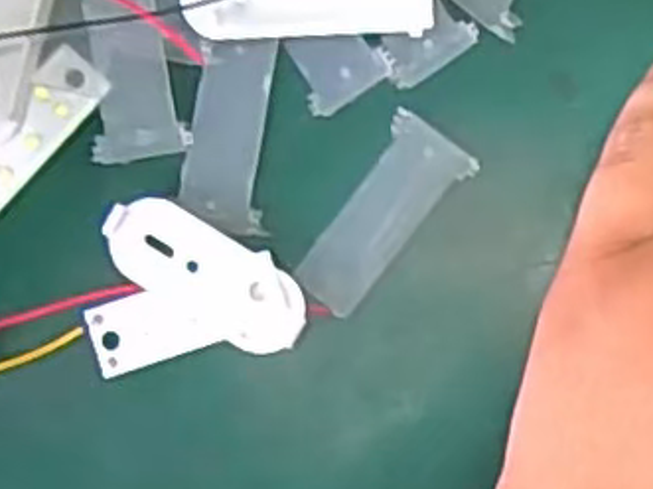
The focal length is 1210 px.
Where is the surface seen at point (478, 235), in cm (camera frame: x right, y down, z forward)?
(3.5, -0.2, 27.9)

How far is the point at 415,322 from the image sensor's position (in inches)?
11.01

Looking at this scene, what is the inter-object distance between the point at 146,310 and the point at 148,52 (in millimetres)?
60

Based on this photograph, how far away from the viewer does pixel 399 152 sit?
0.922 feet

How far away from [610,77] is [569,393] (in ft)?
0.274

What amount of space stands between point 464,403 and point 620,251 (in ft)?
0.190

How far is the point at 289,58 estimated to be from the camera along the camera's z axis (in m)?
0.288

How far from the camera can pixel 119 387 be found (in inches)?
11.24

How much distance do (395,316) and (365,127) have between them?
4.5 centimetres

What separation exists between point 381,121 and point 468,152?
0.022 meters

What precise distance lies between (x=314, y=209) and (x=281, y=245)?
0.037 ft

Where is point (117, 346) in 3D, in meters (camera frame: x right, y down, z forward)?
(-0.048, 0.023, 0.286)

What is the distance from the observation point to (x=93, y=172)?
0.957ft

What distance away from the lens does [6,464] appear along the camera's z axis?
29.0 cm

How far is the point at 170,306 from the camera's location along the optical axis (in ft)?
0.930

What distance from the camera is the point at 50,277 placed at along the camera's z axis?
29.0 cm

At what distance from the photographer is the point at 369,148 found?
0.925 feet

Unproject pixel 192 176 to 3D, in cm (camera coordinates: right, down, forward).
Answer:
(-3.1, -1.6, 28.8)
